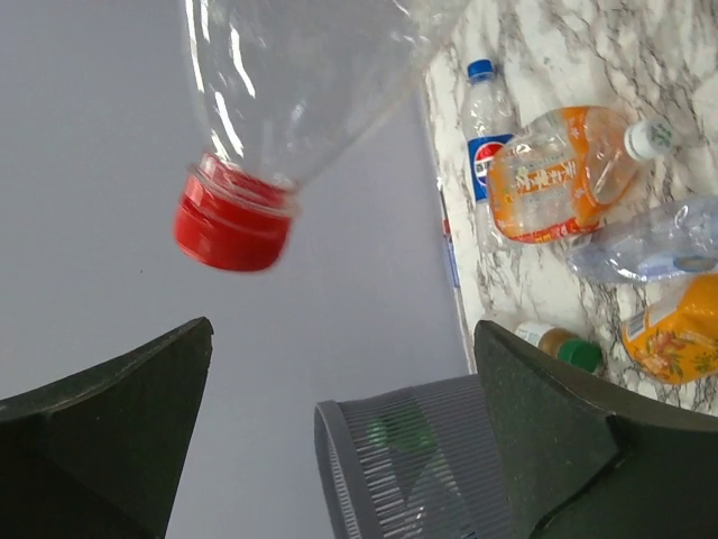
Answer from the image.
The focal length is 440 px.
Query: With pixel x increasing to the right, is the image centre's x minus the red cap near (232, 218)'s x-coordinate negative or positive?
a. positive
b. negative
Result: a
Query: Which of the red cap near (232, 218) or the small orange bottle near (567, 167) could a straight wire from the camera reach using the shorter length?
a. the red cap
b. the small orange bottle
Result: a
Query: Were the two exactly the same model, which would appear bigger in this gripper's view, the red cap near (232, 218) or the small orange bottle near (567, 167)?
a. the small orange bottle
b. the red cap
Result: b
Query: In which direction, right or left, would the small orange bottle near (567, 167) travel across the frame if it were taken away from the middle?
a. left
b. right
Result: b
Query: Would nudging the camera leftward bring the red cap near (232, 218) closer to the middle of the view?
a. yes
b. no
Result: a
